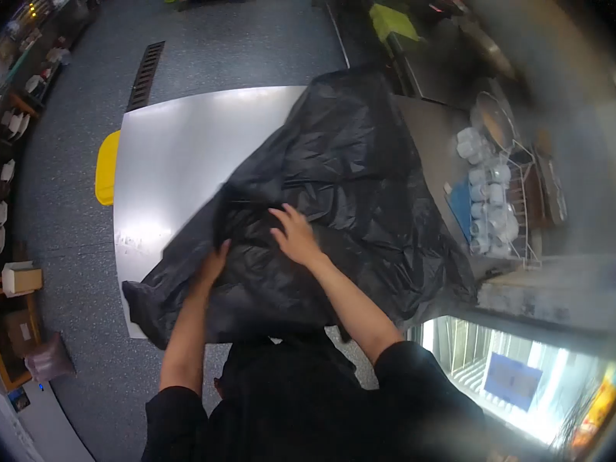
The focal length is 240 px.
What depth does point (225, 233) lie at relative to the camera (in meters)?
0.618

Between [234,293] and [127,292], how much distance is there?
0.304 meters

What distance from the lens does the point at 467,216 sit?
81.9 cm

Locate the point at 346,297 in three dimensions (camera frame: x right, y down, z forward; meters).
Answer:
(0.074, 0.130, 0.445)

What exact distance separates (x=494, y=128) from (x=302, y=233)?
1.313 m

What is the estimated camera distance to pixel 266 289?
642mm

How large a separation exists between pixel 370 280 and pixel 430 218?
1.031 feet

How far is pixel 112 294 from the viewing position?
1.169m

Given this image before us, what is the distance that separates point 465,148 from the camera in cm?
78.7

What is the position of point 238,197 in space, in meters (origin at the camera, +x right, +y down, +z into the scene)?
(-0.187, -0.092, 0.619)

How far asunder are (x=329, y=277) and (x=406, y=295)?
14.35 inches

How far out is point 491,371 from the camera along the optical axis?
0.648m

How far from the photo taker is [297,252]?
53.7cm

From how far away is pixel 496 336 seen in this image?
0.804 metres

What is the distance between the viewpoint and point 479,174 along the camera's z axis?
77.5cm

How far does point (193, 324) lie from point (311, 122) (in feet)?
1.980

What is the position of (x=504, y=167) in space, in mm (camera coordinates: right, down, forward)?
(763, -249, 659)
